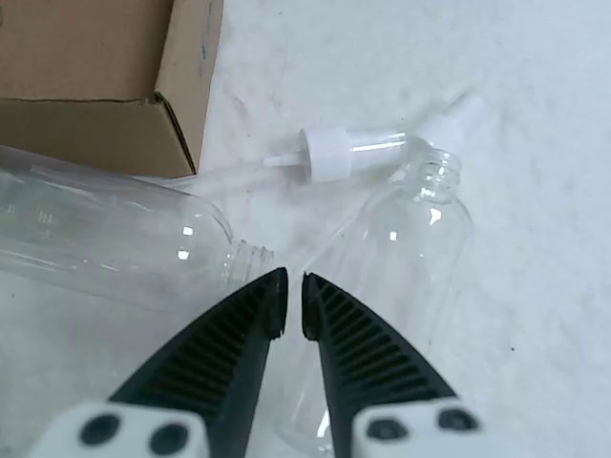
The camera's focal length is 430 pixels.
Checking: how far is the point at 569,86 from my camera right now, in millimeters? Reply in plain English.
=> The distance from the camera to the point at 569,86 is 220 millimeters.
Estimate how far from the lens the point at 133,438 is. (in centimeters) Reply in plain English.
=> Relative to the camera, the point at 133,438 sits at a depth of 7.0 centimeters.
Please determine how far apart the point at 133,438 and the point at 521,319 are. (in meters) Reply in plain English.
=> The point at 521,319 lies at a distance from the point at 133,438 of about 0.153 meters.
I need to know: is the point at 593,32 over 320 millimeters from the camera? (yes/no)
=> No
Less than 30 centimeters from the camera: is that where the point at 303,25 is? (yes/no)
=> Yes
